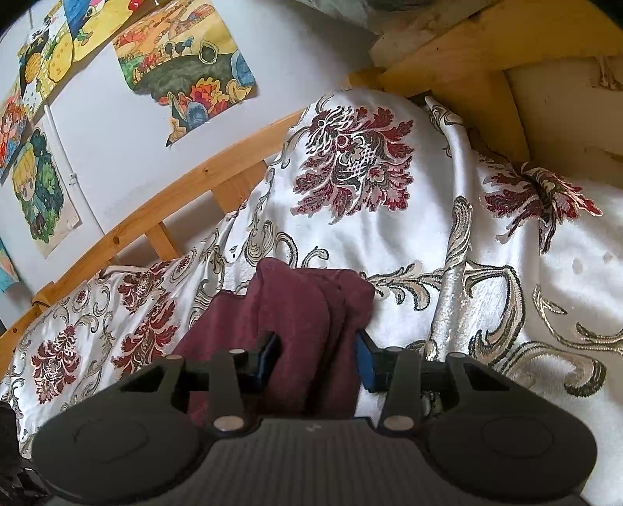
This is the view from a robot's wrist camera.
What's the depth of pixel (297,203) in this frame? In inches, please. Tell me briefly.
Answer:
Looks like 12 inches.
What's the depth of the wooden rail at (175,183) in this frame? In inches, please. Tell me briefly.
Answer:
Looks like 20 inches.
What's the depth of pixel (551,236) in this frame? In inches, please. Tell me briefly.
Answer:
Looks like 5 inches.
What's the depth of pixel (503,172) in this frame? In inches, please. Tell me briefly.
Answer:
Looks like 7 inches.
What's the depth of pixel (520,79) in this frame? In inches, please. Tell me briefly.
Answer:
Looks like 6 inches.
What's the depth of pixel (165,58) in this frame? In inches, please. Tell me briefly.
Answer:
Looks like 18 inches.
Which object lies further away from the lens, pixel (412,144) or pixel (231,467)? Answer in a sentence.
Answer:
That's pixel (412,144).
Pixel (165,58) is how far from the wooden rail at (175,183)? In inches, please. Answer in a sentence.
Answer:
They're about 12 inches apart.
